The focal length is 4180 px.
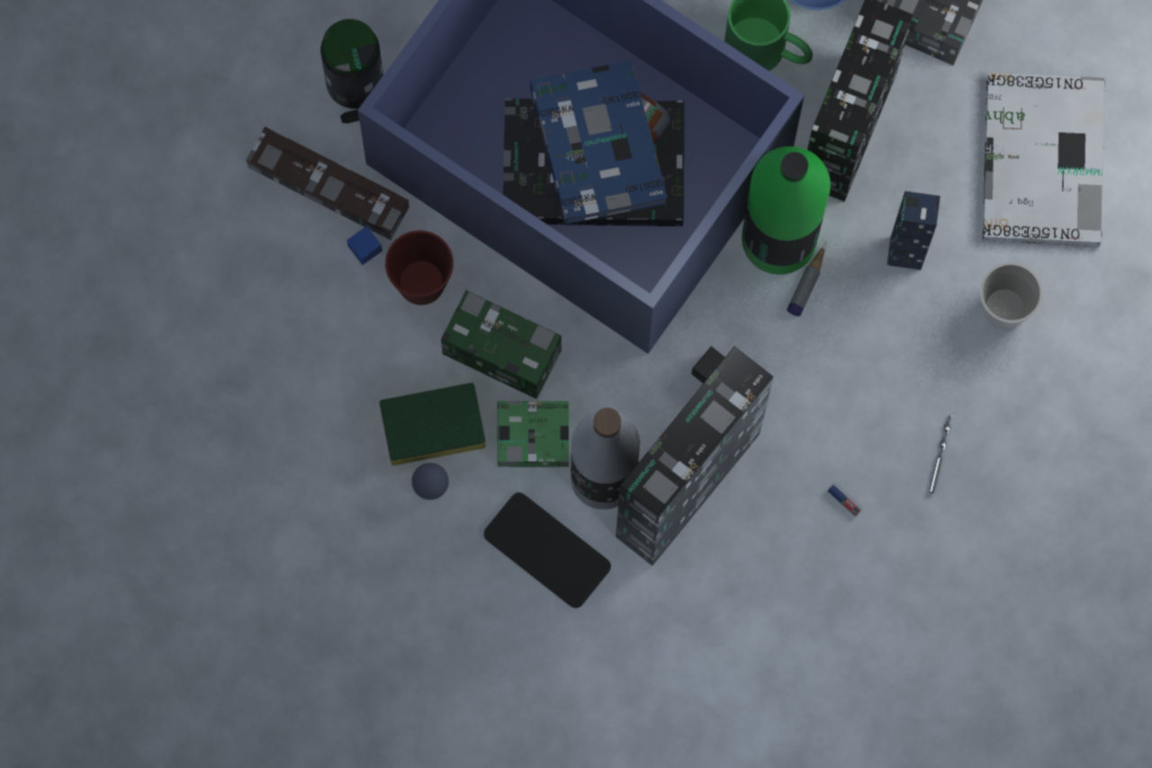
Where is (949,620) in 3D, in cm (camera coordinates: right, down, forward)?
(42.7, 26.9, 477.1)

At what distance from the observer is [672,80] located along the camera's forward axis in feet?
16.103

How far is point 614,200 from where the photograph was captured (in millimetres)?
4736

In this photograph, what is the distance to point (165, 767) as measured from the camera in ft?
15.506

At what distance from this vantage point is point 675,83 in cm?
490.8

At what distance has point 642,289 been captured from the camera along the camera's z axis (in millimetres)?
4628

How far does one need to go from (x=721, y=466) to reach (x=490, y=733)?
402 millimetres

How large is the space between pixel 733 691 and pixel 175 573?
2.134 ft

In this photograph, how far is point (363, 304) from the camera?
4.848 m

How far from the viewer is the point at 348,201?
15.874 feet

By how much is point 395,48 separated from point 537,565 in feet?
2.107

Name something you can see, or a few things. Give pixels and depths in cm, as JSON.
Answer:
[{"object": "box", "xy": [692, 456], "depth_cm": 450.6}, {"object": "cup", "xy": [419, 266], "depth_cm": 485.5}]

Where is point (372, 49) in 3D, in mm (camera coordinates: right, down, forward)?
(-232, -382, 4763)

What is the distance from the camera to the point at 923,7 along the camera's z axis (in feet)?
15.967

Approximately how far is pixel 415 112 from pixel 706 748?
0.821m
